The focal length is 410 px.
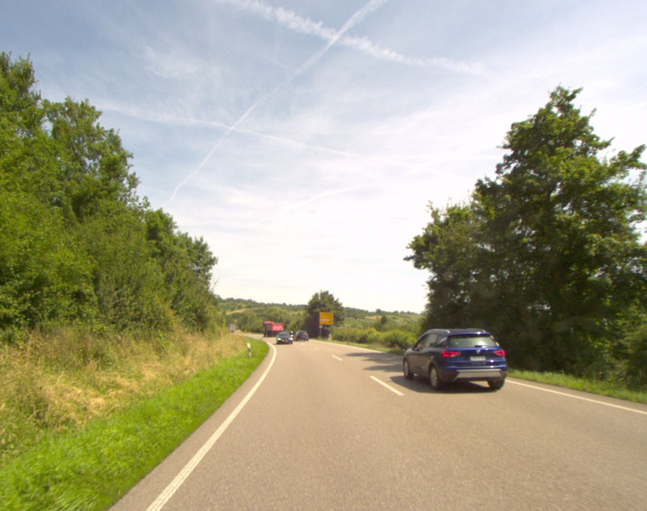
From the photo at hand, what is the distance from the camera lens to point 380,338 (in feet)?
127

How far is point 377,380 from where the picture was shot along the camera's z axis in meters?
12.8

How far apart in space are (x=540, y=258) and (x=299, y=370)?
34.6ft

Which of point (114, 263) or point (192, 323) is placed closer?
point (114, 263)

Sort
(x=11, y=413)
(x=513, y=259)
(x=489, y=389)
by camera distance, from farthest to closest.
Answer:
(x=513, y=259), (x=489, y=389), (x=11, y=413)

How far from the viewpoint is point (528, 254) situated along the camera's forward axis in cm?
1668

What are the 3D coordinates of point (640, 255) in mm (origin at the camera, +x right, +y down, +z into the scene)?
(9905, 114, 13335)

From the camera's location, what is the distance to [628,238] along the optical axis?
14.0 metres

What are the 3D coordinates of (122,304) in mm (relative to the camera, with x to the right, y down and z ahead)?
(-7316, 1784, 14426)

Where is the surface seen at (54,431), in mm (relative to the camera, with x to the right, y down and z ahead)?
(-4378, 2828, 6016)

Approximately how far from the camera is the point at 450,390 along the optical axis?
8663 mm

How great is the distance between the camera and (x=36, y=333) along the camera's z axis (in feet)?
33.6

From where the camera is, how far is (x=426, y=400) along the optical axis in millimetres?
9080

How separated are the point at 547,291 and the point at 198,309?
2177 centimetres

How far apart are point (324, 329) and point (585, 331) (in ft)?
188

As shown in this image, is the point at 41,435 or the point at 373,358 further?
the point at 373,358

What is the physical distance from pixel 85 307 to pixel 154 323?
17.0ft

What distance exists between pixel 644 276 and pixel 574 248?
2247mm

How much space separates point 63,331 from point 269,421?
757 centimetres

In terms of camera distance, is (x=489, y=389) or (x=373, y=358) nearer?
(x=489, y=389)

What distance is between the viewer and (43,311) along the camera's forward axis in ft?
34.9

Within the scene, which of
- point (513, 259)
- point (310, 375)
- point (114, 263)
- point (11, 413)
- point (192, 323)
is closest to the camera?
point (11, 413)

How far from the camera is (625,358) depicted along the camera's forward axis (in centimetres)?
3759
